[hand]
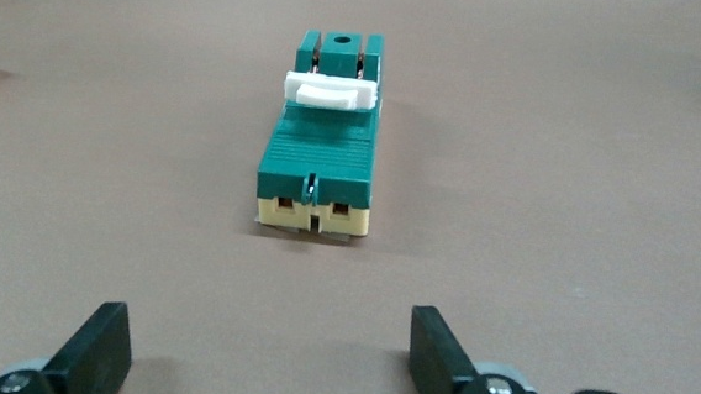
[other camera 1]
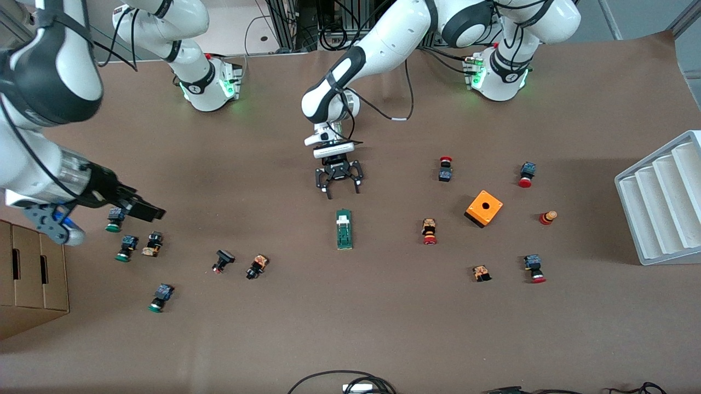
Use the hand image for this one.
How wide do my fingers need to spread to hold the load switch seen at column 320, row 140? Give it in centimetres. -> 4.4 centimeters.
